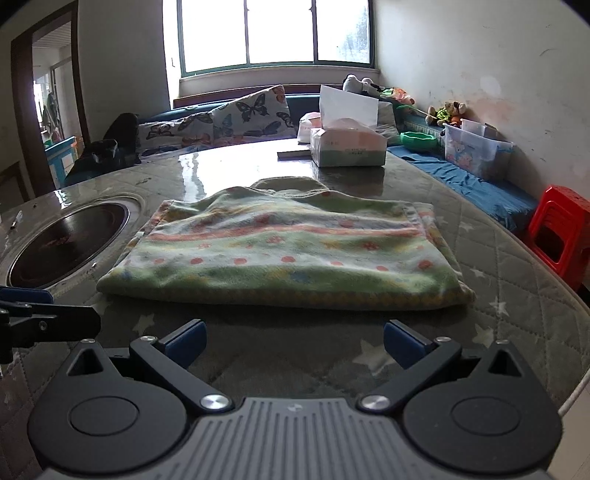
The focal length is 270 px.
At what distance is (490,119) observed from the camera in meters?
1.282

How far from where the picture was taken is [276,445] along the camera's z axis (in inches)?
1.75

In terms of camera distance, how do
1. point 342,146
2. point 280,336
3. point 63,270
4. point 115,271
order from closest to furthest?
point 280,336 < point 115,271 < point 63,270 < point 342,146

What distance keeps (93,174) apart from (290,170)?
4.721 ft

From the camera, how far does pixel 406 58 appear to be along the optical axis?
1.907 meters

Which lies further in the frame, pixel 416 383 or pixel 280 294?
pixel 280 294

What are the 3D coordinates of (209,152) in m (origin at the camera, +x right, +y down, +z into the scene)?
(-0.203, -0.241, 0.587)

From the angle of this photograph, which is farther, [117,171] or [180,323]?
[117,171]

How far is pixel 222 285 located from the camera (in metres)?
0.184

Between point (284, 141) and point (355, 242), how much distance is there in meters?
0.481

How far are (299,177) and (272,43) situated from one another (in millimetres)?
2789

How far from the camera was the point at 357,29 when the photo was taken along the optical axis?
2196 mm

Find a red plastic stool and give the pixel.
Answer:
(560, 232)

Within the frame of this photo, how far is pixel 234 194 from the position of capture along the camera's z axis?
29.5 centimetres

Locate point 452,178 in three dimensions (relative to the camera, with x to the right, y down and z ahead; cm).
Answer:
(82.7, -40.5, 123.0)

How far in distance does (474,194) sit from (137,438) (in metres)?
1.395

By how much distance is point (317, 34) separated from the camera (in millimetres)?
2183

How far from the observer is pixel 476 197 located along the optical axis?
41.14 inches
